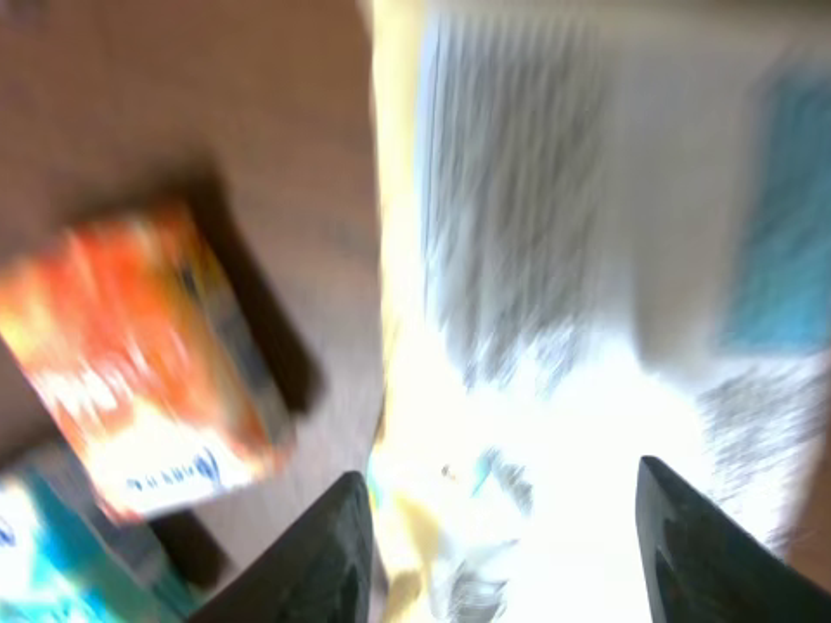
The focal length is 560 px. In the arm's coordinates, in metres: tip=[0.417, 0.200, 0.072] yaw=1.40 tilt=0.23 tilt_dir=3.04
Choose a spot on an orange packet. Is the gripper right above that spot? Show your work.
Orange packet: at (109, 310)
Where the gripper would land: (491, 423)
Error right in the picture ≈ -0.091 m
Error up in the picture ≈ 0.026 m
Picture right, in the arm's axes = (cos(yaw), sin(yaw)) = (cos(1.40), sin(1.40)) = (0.170, 0.985)
Picture up, in the arm's axes = (-sin(yaw), cos(yaw)) = (-0.985, 0.170)
Move = error right · picture right + error up · picture up = -0.091 · (0.170, 0.985) + 0.026 · (-0.985, 0.170) = (-0.041, -0.085) m
Target = tip + move = (0.417, 0.200) + (-0.041, -0.085) = (0.376, 0.115) m
Length of the move = √((-0.041)² + (-0.085)²) = 0.094 m
Lined up (within 0.02 m)? 0.094 ≥ 0.02, so no
